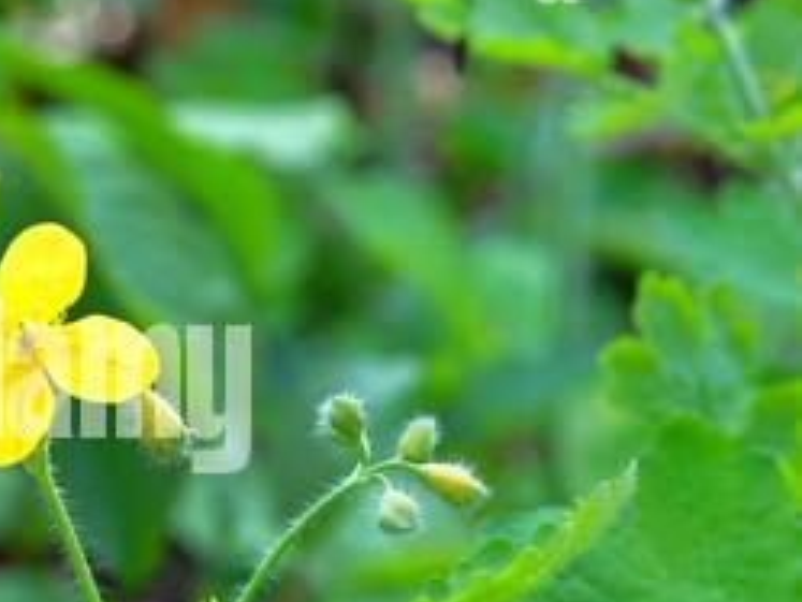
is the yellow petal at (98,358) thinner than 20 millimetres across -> Yes.
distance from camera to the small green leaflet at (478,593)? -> Somewhere near 320 millimetres.
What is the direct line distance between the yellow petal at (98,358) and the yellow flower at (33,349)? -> It's about 6 millimetres.
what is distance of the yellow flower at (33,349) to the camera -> Its depth is about 318 millimetres.
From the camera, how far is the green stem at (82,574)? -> 321 millimetres or so.
